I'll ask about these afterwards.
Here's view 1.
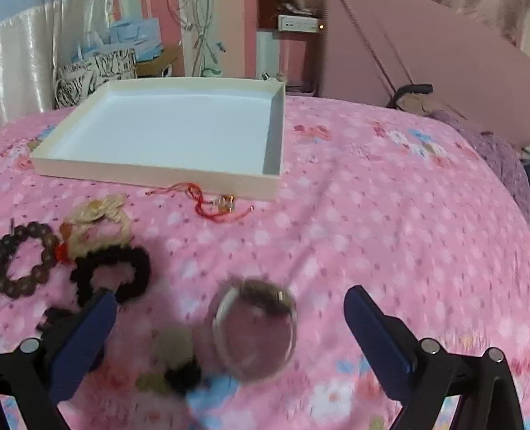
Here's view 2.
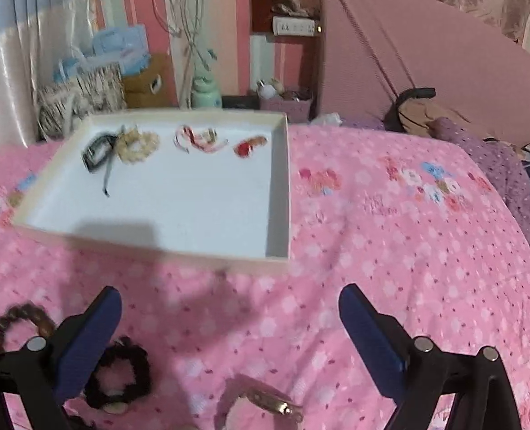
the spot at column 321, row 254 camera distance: 10.9 in
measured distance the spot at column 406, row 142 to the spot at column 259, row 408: 17.4 in
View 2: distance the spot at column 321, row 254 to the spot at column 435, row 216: 6.7 in
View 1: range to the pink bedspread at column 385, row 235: 10.3 in
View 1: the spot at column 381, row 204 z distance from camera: 11.4 in
